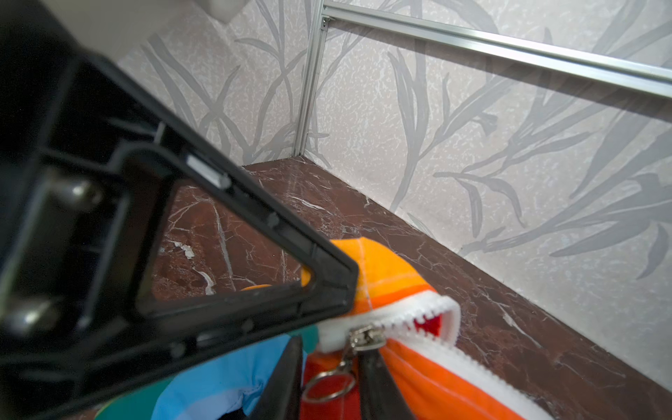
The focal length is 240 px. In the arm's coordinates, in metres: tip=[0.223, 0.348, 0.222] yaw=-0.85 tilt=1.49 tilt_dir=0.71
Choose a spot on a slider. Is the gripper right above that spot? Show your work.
Slider: pixel (365, 336)
Spot straight below the gripper: (324, 347)
Error right in the picture: about 0.009 m
Error up in the picture: about -0.009 m (as if seen from straight overhead; perspective puts the point's pixel above the landing spot)
Picture right, in the arm's axes = (cos(yaw), sin(yaw)) = (cos(-0.85), sin(-0.85)) = (0.660, -0.751)
Picture up, in the arm's axes = (-sin(yaw), cos(yaw)) = (0.751, 0.660)
Move = error right * picture right + error up * picture up = 0.009 * (0.660, -0.751) + (-0.009) * (0.751, 0.660) = (-0.001, -0.013) m
New position = tip + move = (0.223, 0.348) + (-0.001, -0.013) = (0.222, 0.335) m
Length of the move = sqrt((-0.001)^2 + (-0.013)^2) = 0.013 m
Lined up (within 0.02 m)? 0.013 < 0.02, so yes
